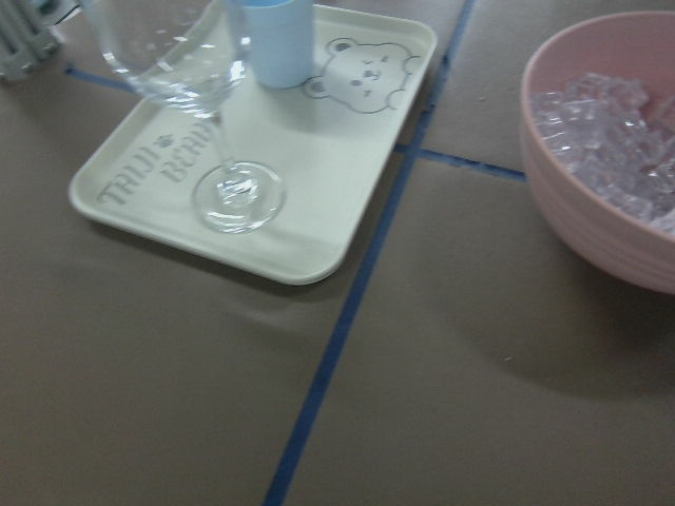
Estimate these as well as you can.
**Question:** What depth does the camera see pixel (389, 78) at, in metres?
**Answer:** about 0.438 m

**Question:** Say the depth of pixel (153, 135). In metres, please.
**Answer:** about 0.408 m

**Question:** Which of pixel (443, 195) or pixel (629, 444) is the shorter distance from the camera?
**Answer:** pixel (629, 444)

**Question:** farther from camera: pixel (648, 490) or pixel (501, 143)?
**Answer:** pixel (501, 143)

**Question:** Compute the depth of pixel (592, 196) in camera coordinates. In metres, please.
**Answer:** about 0.240 m

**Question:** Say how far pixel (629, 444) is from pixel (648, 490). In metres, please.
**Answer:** about 0.023 m

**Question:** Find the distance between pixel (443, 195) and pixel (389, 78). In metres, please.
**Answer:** about 0.142 m

